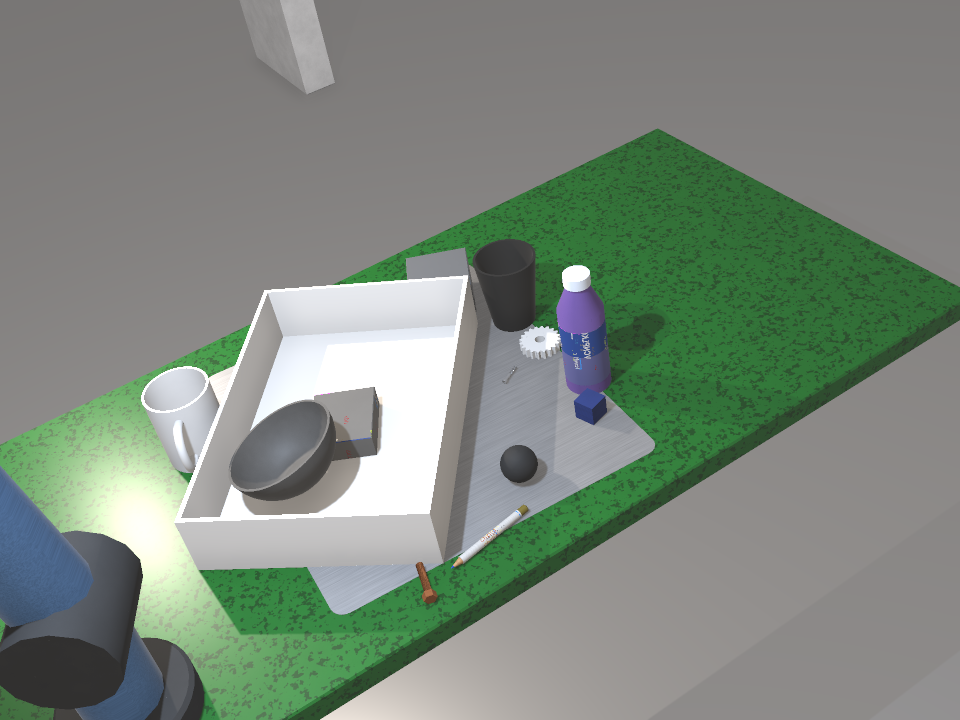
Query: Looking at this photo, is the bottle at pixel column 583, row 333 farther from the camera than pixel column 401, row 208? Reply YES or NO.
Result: NO.
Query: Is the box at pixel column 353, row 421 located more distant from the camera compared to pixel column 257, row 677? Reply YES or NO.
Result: YES.
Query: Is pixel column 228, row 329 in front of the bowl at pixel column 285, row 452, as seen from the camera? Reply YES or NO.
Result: NO.
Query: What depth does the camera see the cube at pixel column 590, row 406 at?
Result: Approx. 1.2 metres.
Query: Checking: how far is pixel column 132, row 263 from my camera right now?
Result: Approx. 3.0 metres.
